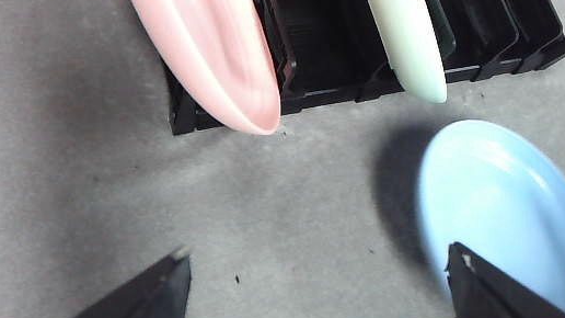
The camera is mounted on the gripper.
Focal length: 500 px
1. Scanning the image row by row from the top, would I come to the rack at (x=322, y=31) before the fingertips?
yes
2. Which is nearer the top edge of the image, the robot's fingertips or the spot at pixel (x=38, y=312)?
the robot's fingertips
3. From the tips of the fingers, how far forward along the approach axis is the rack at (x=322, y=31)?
around 13.6 in
